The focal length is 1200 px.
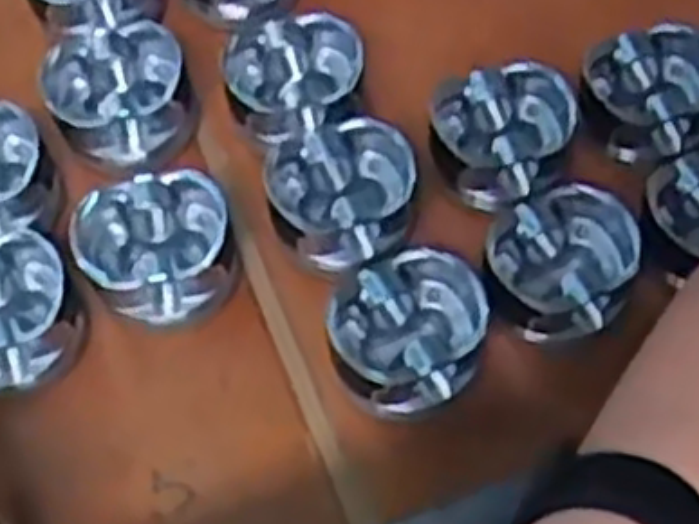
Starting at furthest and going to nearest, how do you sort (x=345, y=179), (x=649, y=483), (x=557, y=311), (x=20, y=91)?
(x=20, y=91) > (x=345, y=179) > (x=557, y=311) > (x=649, y=483)

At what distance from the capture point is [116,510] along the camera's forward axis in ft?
2.113

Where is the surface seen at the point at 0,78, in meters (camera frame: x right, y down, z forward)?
(-0.225, -0.118, 0.792)

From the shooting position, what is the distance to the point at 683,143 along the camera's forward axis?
0.722 m

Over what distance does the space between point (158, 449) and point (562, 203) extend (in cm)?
26.3

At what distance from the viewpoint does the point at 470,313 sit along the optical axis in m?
0.658

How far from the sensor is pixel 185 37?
807 mm

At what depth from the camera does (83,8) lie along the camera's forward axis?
30.44 inches

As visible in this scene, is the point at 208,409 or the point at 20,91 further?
the point at 20,91

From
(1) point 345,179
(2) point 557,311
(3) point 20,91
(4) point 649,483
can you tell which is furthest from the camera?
(3) point 20,91

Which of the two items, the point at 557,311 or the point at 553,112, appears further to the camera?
the point at 553,112

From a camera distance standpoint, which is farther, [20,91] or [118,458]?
[20,91]

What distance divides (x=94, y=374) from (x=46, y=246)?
77 millimetres

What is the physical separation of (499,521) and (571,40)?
537 mm

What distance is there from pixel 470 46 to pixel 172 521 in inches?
15.96

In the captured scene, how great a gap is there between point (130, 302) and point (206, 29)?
0.705 ft

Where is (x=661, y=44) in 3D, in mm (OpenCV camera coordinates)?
(192, -134, 733)

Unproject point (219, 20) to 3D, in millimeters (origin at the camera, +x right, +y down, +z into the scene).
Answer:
(-84, -156, 786)

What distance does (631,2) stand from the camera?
867mm

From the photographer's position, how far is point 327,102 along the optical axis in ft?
2.342

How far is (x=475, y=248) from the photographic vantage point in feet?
2.411

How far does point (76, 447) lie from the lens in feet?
2.174

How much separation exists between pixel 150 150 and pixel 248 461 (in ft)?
0.669
